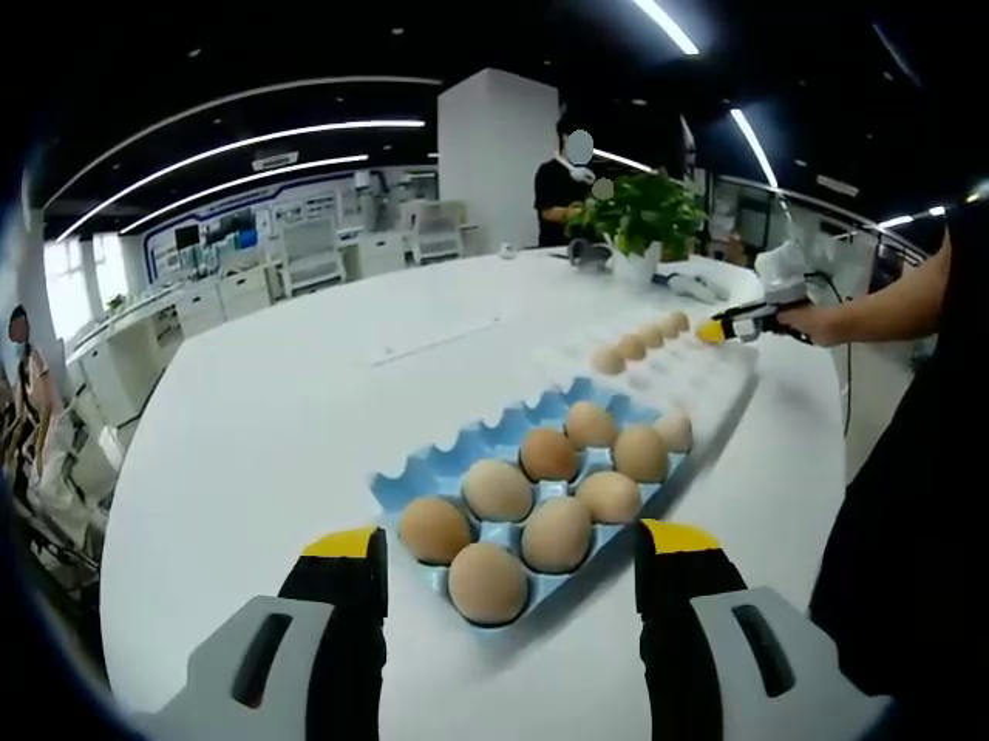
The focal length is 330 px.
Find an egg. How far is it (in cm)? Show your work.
Position in the image: (496, 490)
Opposite edges: (460, 488), (536, 494)
Apparent size = √((536 − 460)² + (494 − 488)²) = 76 px
Actual size ≈ 4.9 cm
Distance from the camera = focal length × actual size ÷ apparent size = 330 × 4.9 ÷ 76 = 21.3 cm
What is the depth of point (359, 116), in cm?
353.1
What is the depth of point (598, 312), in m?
0.624
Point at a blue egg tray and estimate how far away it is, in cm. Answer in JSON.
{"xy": [464, 457], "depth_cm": 25.6}
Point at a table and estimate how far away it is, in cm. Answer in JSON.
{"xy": [263, 417], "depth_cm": 33.0}
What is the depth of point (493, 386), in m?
0.391
